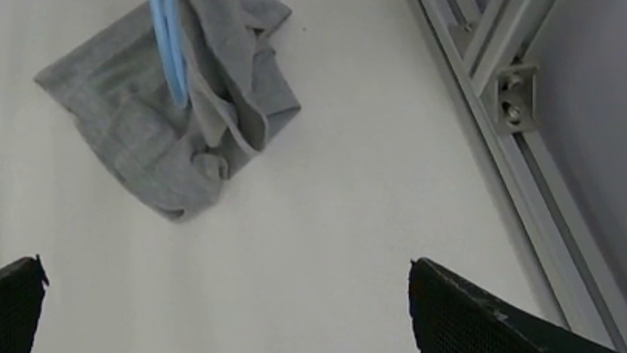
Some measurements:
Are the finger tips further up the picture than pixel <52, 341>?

yes

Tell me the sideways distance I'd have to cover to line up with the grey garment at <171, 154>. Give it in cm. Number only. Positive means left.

+4.8

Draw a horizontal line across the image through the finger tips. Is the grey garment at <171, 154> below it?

no

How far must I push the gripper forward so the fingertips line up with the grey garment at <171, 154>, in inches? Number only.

10.3

